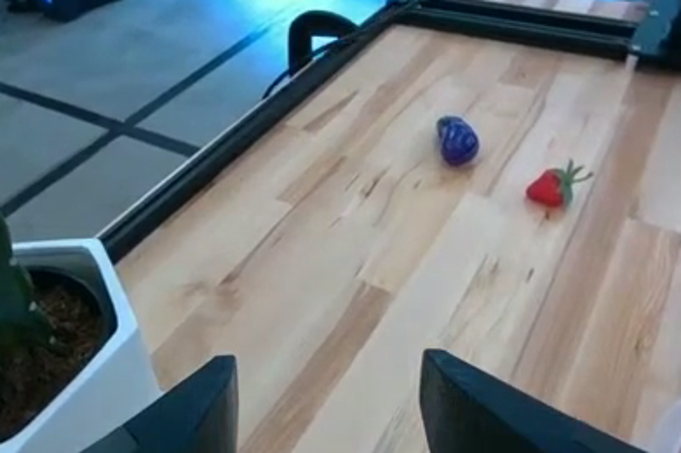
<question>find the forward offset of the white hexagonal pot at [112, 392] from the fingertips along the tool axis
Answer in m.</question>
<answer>0.130</answer>
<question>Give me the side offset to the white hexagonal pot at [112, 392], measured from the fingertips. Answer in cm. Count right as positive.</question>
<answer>-8.6</answer>
